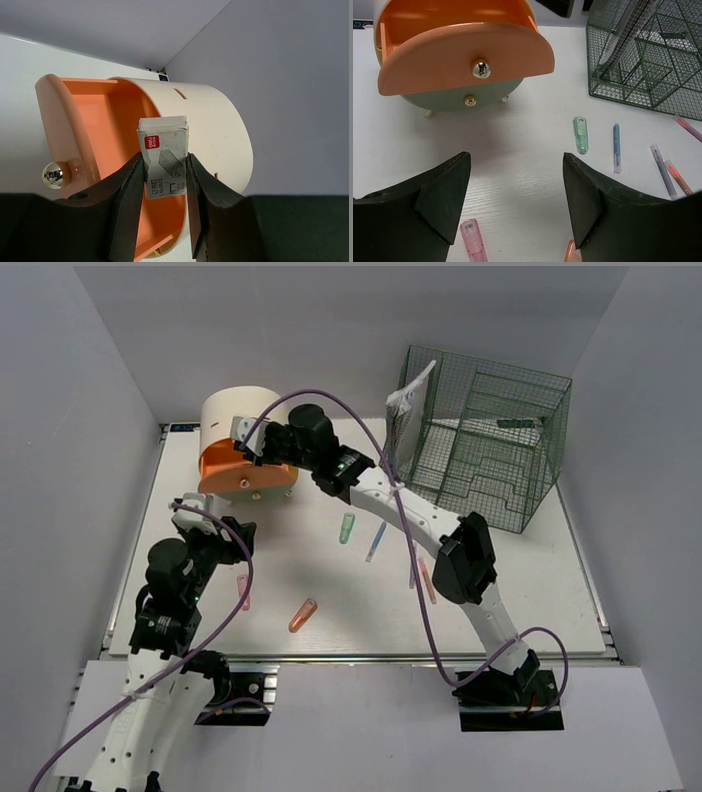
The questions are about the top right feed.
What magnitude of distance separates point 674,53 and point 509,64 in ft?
2.33

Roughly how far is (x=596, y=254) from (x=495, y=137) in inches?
14.02

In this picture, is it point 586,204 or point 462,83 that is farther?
point 462,83

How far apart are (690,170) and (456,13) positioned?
56.3cm

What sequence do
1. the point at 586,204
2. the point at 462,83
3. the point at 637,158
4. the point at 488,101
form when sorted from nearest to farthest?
the point at 586,204 < the point at 462,83 < the point at 488,101 < the point at 637,158

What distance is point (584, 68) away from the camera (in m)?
0.58

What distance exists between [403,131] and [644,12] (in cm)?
51.9

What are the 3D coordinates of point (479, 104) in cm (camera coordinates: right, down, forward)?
(-8.7, -5.5, 42.1)

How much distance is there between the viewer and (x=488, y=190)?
1.226 feet

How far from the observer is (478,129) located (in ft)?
1.41

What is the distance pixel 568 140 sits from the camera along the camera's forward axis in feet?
1.50

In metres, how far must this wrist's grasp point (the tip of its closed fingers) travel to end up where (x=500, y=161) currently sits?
0.26

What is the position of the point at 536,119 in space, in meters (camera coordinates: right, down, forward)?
(0.028, -0.029, 0.467)

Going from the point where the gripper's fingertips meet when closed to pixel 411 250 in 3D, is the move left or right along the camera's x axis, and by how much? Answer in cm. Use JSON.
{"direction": "left", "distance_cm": 3.5}

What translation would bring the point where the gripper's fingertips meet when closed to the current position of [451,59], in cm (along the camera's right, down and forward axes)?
(-6.8, -9.2, 7.0)

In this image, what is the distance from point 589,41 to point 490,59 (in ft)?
1.66

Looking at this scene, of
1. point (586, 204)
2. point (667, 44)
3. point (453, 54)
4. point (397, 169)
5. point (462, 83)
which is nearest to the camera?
point (586, 204)

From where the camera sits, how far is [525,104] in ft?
1.58

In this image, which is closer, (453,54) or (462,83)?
(453,54)

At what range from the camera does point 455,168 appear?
0.12 meters

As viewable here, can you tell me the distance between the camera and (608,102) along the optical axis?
0.53 m

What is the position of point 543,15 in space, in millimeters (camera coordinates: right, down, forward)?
(61, -348, 628)

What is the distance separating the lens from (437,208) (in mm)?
95

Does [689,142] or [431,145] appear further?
[689,142]

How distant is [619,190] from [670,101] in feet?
2.05

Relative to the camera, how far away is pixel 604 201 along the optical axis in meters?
0.07

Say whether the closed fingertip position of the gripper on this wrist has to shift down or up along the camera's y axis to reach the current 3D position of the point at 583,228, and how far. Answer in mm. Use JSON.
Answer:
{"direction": "down", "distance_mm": 26}
